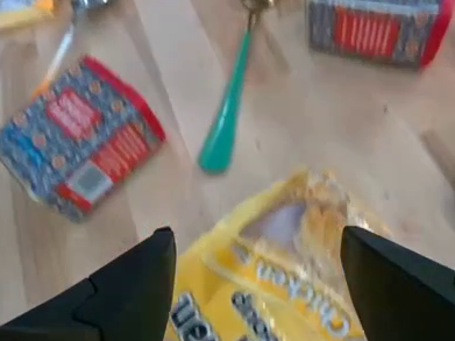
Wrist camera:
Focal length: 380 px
Q: fingers to the green-handled spoon near 233,93 how far
(Unit: inches) Use a full sentence.
A: The green-handled spoon near 233,93 is located 7 inches from the end effector's fingertips.
Q: I'm trying to aim at the yellow ramen pack near 276,297 — tell me the sideways and up/down shift. (Unit: inches) Use a full sentence.
A: Lining the jaws up with the yellow ramen pack near 276,297 requires a translation of 0 inches right and 2 inches down.
Q: Going 1 inch along the direction the fingers point: short of the yellow ramen pack near 276,297 still? (yes/no)
A: yes
